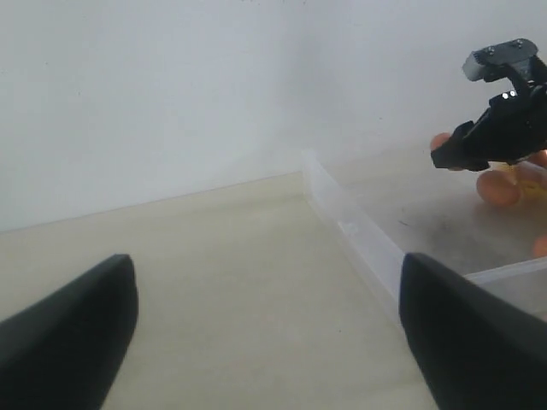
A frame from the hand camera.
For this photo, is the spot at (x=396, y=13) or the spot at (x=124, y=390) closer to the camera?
That would be the spot at (x=124, y=390).

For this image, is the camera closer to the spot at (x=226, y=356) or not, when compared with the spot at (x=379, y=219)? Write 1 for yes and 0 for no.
1

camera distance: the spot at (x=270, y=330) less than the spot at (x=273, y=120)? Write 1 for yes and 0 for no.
1

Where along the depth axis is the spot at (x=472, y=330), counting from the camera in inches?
Looks like 3.2 in.

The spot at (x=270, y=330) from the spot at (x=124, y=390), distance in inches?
approx 5.1 in

